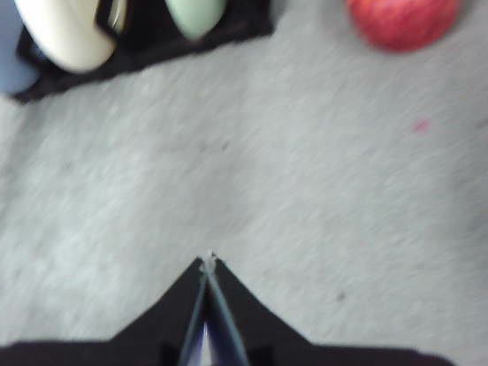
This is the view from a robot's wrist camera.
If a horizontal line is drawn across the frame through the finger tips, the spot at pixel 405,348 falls below it.
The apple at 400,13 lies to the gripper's right.
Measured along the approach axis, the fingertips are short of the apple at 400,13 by 0.179 m.
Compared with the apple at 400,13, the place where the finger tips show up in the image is lower.
